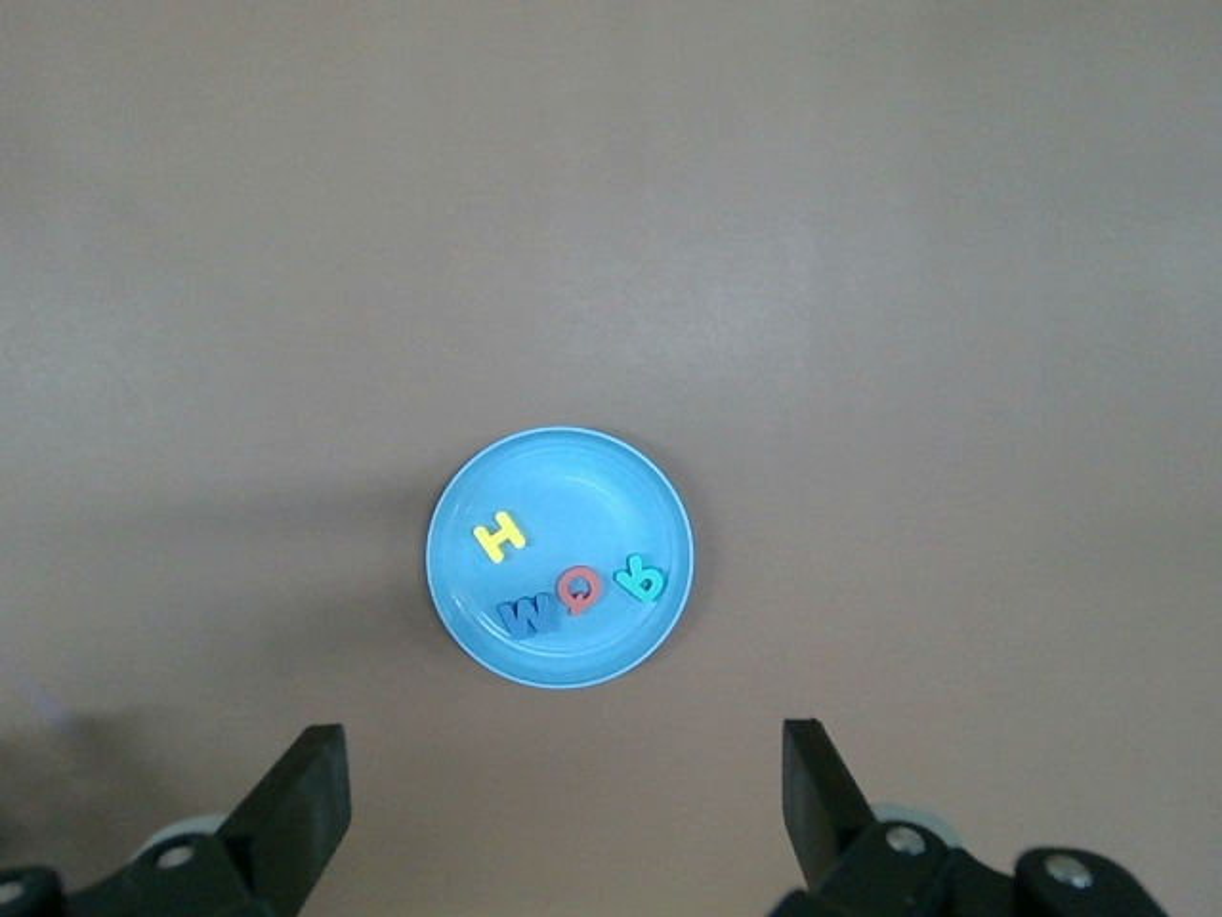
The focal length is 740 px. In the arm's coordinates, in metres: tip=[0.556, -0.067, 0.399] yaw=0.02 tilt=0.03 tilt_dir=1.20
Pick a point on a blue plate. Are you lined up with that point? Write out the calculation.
Blue plate: at (573, 501)
Spot straight below the gripper: (590, 493)
Offset right in the picture ~ -0.013 m
Offset up in the picture ~ -0.007 m
Picture right, in the arm's axes = (cos(yaw), sin(yaw)) = (cos(0.02), sin(0.02)) = (1.000, 0.020)
Picture up, in the arm's axes = (-sin(yaw), cos(yaw)) = (-0.020, 1.000)
Move = offset right * picture right + offset up * picture up = -0.013 * (1.000, 0.020) + (-0.007) * (-0.020, 1.000) = (-0.013, -0.007) m
New position = tip + move = (0.556, -0.067) + (-0.013, -0.007) = (0.543, -0.074) m
Length of the move = sqrt((-0.013)**2 + (-0.007)**2) = 0.015 m
Lined up (within 0.02 m)? 0.015 < 0.02, so yes
